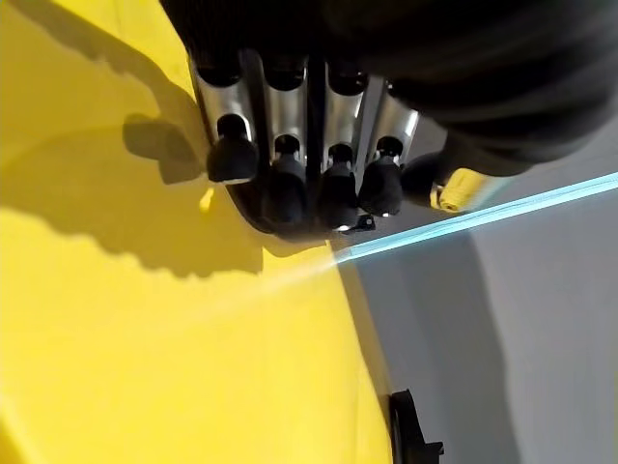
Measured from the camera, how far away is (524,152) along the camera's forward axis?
6.4 centimetres

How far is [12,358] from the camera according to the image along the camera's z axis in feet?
0.162

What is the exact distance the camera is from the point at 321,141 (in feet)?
0.358

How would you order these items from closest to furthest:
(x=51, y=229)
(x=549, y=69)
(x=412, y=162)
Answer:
1. (x=549, y=69)
2. (x=51, y=229)
3. (x=412, y=162)

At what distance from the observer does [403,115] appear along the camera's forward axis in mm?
95

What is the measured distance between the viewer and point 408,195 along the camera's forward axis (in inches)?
3.94

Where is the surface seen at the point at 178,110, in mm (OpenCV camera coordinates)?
(-56, -56, 122)

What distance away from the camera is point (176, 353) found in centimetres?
8.5

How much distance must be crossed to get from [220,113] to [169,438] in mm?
89

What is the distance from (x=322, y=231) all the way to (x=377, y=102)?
0.160 feet

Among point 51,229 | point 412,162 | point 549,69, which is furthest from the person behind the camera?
point 412,162

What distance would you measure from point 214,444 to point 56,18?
0.435 ft

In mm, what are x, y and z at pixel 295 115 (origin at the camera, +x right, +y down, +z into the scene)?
(-6, -42, 94)

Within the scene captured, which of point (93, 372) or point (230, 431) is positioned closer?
point (93, 372)

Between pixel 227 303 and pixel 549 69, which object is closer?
pixel 549 69

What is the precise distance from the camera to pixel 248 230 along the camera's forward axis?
0.148 metres

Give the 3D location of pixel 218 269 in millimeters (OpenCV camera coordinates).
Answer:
(-40, 8, 122)

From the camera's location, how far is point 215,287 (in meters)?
0.117

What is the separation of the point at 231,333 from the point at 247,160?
6.6 cm

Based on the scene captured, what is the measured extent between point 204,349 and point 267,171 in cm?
6.4

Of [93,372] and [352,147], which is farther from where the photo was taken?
[352,147]

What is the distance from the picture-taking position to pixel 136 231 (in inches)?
3.73
